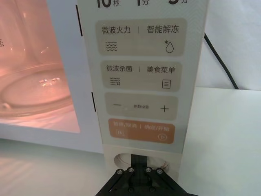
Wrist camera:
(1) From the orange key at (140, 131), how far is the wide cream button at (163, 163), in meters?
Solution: 0.045 m
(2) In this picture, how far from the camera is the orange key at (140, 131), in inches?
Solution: 5.7 in
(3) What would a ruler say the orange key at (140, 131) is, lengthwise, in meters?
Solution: 0.059 m
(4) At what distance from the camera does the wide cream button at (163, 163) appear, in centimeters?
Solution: 16.0 cm
